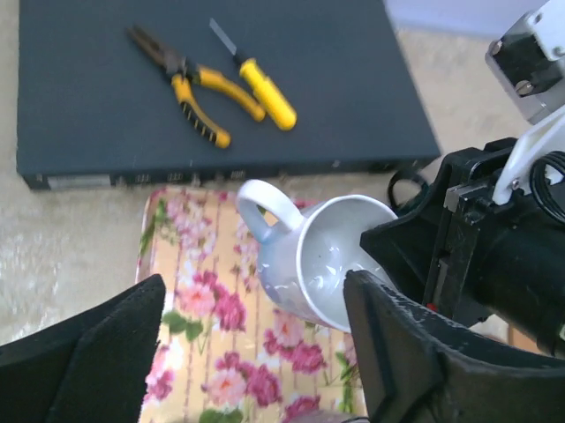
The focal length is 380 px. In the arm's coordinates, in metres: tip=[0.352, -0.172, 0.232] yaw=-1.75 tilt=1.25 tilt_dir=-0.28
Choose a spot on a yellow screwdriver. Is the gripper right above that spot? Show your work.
Yellow screwdriver: pixel (266, 92)
Where the gripper would land: (200, 335)
Error right in the image: about 0.041 m
Error up in the image: about 0.236 m
Image right, in the arm's axes = (cos(yaw), sin(yaw)) = (cos(-1.75), sin(-1.75)) = (-0.178, -0.984)
Image up, in the arm's axes = (-sin(yaw), cos(yaw)) = (0.984, -0.178)
Move = error right * image right + error up * image up = 0.041 * (-0.178, -0.984) + 0.236 * (0.984, -0.178) = (0.225, -0.082) m
Target = tip + move = (0.352, -0.172) + (0.225, -0.082) = (0.577, -0.254) m
Distance to move = sqrt(0.225^2 + (-0.082)^2) = 0.239 m
Lined up (within 0.02 m)? 0.239 >= 0.02, so no
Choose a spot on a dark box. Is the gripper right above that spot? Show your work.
Dark box: pixel (108, 134)
Where the gripper would land: (200, 335)
Error right in the image: about -0.100 m
Error up in the image: about 0.166 m
Image right, in the arm's axes = (cos(yaw), sin(yaw)) = (cos(-1.75), sin(-1.75)) = (-0.178, -0.984)
Image up, in the arm's axes = (-sin(yaw), cos(yaw)) = (0.984, -0.178)
Move = error right * image right + error up * image up = -0.100 * (-0.178, -0.984) + 0.166 * (0.984, -0.178) = (0.181, 0.069) m
Target = tip + move = (0.352, -0.172) + (0.181, 0.069) = (0.533, -0.103) m
Distance to move = sqrt(0.181^2 + 0.069^2) = 0.194 m
Lined up (within 0.02 m)? 0.194 >= 0.02, so no
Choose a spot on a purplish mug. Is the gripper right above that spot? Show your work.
Purplish mug: pixel (312, 270)
Where the gripper would land: (200, 335)
Error right in the image: about 0.072 m
Error up in the image: about 0.041 m
Image right, in the arm's axes = (cos(yaw), sin(yaw)) = (cos(-1.75), sin(-1.75)) = (-0.178, -0.984)
Image up, in the arm's axes = (-sin(yaw), cos(yaw)) = (0.984, -0.178)
Move = error right * image right + error up * image up = 0.072 * (-0.178, -0.984) + 0.041 * (0.984, -0.178) = (0.028, -0.078) m
Target = tip + move = (0.352, -0.172) + (0.028, -0.078) = (0.380, -0.250) m
Distance to move = sqrt(0.028^2 + (-0.078)^2) = 0.083 m
Lined up (within 0.02 m)? 0.083 >= 0.02, so no
